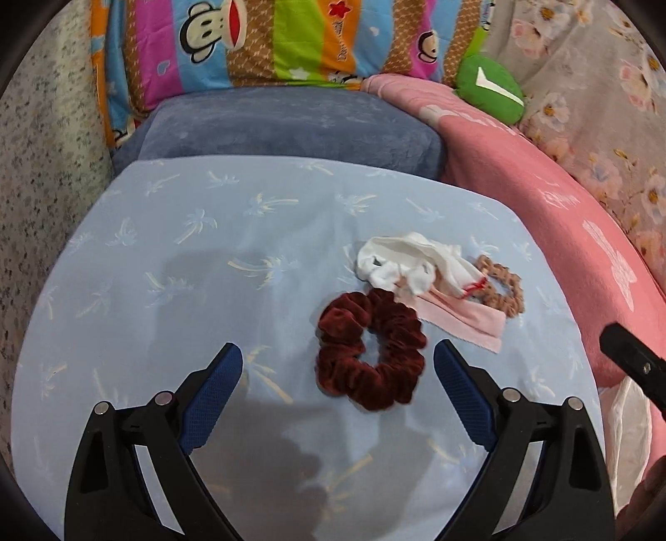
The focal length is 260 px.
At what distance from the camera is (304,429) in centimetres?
13.5

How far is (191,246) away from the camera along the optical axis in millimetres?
204

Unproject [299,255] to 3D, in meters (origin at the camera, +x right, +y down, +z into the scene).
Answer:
(-0.034, -0.014, 0.217)

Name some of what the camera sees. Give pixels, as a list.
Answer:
- speckled wall [46, 175]

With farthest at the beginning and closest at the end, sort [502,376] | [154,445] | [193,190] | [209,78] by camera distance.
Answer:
[209,78]
[193,190]
[502,376]
[154,445]

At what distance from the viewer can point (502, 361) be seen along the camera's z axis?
18.5 centimetres

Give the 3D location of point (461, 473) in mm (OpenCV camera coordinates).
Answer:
(87, 142, 123)

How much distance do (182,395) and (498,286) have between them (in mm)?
286

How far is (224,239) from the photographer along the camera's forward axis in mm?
215

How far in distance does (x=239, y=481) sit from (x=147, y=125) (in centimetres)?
73.6

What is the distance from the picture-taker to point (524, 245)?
1.007 feet

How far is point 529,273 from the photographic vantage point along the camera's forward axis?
269 millimetres

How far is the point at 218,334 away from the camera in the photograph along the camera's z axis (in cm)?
16.2

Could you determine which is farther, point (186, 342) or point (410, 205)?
point (410, 205)

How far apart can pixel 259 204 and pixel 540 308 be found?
0.343m

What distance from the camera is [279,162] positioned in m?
0.309

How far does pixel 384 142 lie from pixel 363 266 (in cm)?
41.9

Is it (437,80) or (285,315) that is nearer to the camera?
(285,315)
